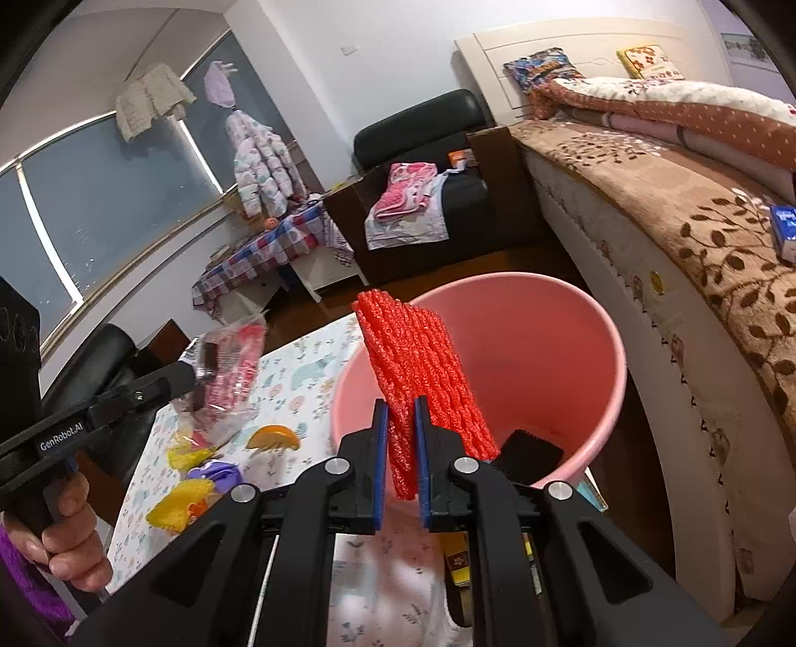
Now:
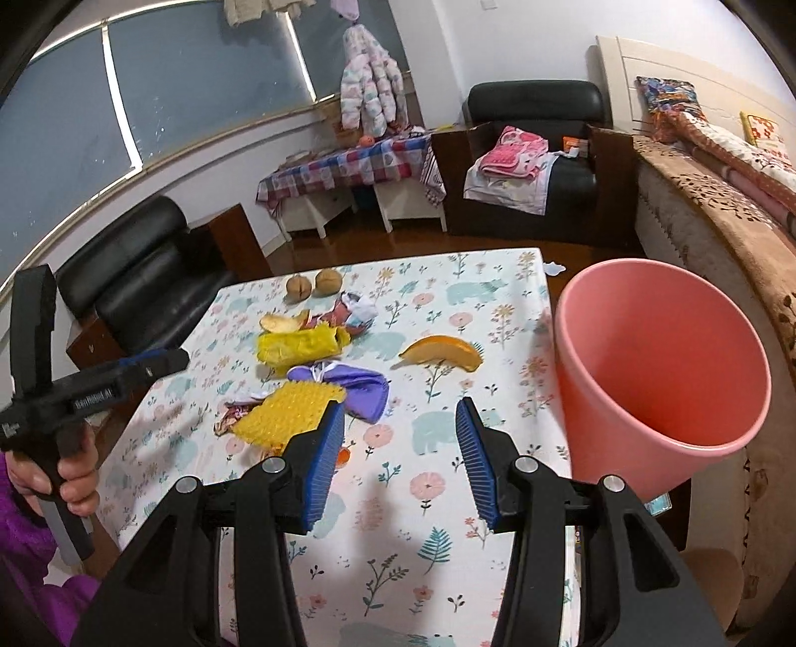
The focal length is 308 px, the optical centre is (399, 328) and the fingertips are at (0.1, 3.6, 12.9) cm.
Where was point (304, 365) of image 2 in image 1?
[197, 466]
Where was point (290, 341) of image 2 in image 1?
[182, 451]
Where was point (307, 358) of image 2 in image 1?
[197, 462]
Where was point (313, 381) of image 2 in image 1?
[197, 479]
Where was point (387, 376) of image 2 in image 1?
[248, 464]
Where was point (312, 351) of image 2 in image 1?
[194, 457]
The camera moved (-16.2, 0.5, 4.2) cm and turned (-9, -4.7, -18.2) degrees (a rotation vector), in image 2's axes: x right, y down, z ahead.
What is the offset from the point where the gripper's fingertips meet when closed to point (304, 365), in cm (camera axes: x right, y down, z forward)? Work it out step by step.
In image 1: (197, 466)
Lens distortion: too large to triangulate
Depth by eye ≈ 27.9 cm
Right of the camera ≈ -9.0 cm
Down from the camera ≈ 3.5 cm
From the fingertips = (right, down, depth) - fingertips = (-9.0, 3.5, 27.9) - (0.1, 3.6, 12.9) = (-9.1, -0.1, 15.0) cm
Would the fingertips close on that exact spot? no
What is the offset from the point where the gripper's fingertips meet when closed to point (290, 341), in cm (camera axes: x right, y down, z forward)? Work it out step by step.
In image 1: (182, 451)
Lens distortion: too large to triangulate
Depth by eye ≈ 27.2 cm
Right of the camera ≈ -10.1 cm
Down from the camera ≈ 1.2 cm
From the fingertips = (right, down, depth) - fingertips = (-10.1, 1.2, 27.2) - (0.1, 3.6, 12.9) = (-10.2, -2.4, 14.3) cm
Would the fingertips close on that exact spot? no
